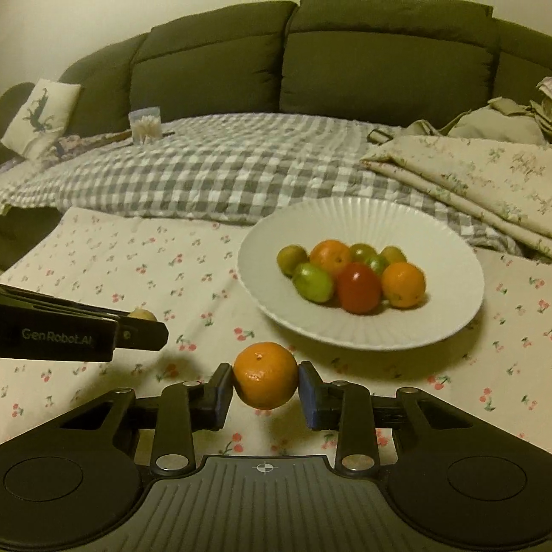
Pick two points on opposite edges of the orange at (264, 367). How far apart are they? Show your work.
Actual size ≈ 3.0 cm
Endpoints: (262, 342), (269, 409)
Size in pixels = √((269 − 262)² + (409 − 342)²) = 67 px
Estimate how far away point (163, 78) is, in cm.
84.0
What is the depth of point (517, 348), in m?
0.199
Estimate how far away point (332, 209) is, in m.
0.331
